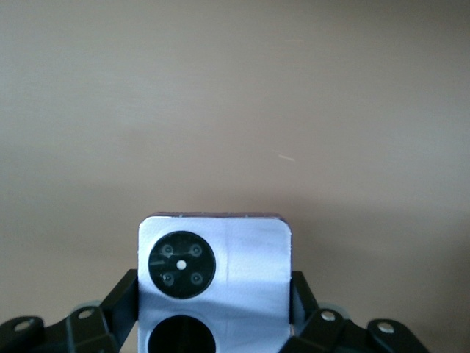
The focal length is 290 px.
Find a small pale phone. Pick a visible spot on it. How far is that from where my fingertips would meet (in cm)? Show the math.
Where the fingertips would meet: at (218, 281), depth ≈ 16.4 cm
Small pale phone: at (214, 270), depth ≈ 13.1 cm
Ahead = object depth - fingertip depth = 13.1 - 16.4 = -3.3 cm
Right of the fingertips ≈ 0.1 cm
Down from the fingertips ≈ -1.7 cm
Total distance = √(ahead² + right² + down²) = √((-3.3)² + 0.1² + (-1.7)²) = 3.7 cm
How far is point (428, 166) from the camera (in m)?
0.337
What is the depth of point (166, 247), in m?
0.131
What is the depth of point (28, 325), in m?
0.102
